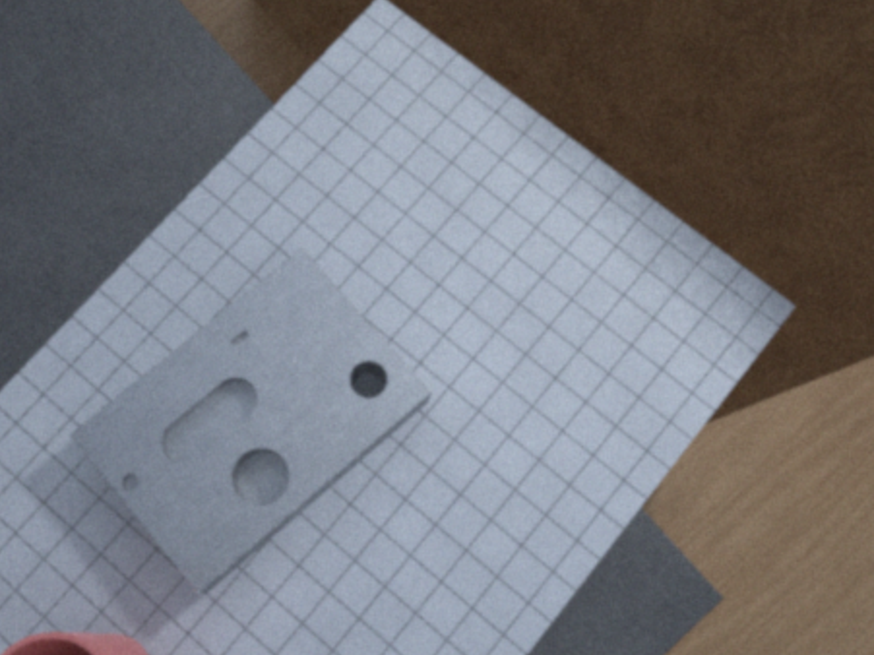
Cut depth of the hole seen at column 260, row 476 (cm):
1.9
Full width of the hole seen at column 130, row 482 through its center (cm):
1.1
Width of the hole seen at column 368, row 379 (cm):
2.4
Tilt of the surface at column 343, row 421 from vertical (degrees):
90
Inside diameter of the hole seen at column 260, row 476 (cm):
3.5
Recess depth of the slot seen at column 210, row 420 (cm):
1.0
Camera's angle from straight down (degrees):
17
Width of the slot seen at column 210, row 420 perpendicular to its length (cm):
2.9
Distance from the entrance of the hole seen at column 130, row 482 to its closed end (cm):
0.5
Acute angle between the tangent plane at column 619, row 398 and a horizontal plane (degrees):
0
